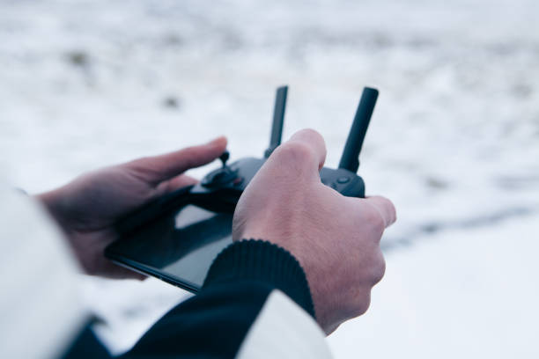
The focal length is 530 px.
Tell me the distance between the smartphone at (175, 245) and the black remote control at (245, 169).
Approx. 7cm.

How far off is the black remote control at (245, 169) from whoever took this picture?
Approx. 37cm.

